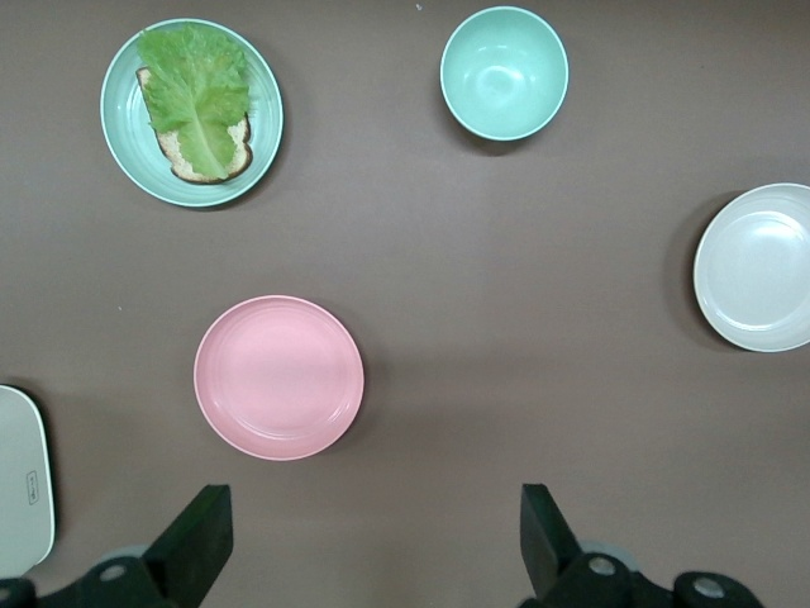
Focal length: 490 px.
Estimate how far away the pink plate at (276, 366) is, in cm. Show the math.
True span ≈ 19.7 cm
Edges: (194, 377), (362, 377)
Span in pixels = 362 − 194 = 168 px
Depth = focal length × true span ÷ span in pixels = 490 × 19.7 ÷ 168 = 57.5 cm
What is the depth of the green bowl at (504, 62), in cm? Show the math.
True span ≈ 13.3 cm
Edges: (441, 73), (567, 73)
Span in pixels = 567 − 441 = 126 px
Depth = focal length × true span ÷ span in pixels = 490 × 13.3 ÷ 126 = 51.7 cm
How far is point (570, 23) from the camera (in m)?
0.553
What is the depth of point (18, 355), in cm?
59.0
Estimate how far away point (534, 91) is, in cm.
53.8
